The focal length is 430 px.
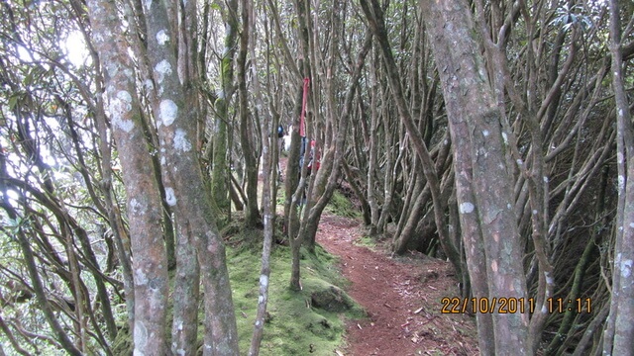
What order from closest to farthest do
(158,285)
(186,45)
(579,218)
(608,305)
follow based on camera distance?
(158,285)
(186,45)
(608,305)
(579,218)

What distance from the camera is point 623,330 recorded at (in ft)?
8.87

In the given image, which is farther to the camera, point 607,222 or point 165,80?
point 607,222

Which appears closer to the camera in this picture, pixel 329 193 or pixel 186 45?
pixel 186 45

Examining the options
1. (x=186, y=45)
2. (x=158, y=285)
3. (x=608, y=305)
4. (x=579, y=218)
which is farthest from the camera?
(x=579, y=218)

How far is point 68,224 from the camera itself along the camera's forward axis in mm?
4371

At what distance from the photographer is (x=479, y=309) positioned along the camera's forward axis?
8.35ft

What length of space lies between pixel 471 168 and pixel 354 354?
2.76 metres

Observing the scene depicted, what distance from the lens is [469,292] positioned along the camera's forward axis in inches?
232

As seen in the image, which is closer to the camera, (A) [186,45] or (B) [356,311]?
(A) [186,45]

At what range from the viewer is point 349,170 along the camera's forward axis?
28.9ft

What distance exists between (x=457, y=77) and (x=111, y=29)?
200cm

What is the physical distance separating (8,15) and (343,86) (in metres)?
8.96

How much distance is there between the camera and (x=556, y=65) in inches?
208

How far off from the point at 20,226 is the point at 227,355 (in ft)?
9.32

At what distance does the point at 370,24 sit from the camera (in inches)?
175

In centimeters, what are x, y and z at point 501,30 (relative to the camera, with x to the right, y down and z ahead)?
(172, -138, 397)

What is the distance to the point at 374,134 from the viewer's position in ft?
29.9

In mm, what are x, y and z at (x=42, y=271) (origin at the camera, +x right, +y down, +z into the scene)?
(-3767, 1283, 5855)

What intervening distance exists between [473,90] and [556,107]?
3.68 metres

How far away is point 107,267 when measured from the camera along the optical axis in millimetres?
6344

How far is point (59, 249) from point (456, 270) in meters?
6.81

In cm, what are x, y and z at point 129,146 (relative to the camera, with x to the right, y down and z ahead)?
(-105, -17, 238)
